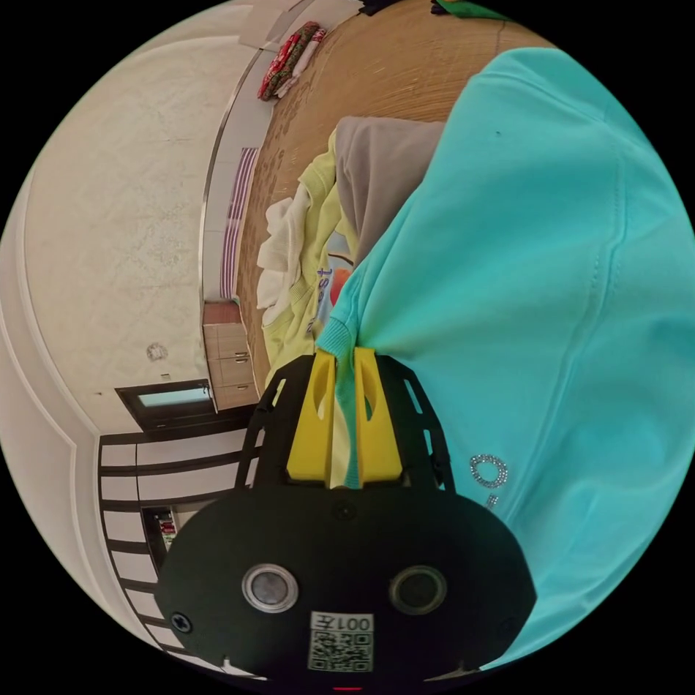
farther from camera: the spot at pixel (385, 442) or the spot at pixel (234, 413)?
The spot at pixel (234, 413).

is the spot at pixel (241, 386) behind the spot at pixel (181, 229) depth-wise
Yes.

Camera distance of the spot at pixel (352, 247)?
About 19.6 centimeters.

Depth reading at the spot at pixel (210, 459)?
About 225.4 centimeters.

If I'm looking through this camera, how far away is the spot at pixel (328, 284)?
About 29.1 centimeters.

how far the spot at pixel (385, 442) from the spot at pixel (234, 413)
About 345.1 centimeters.

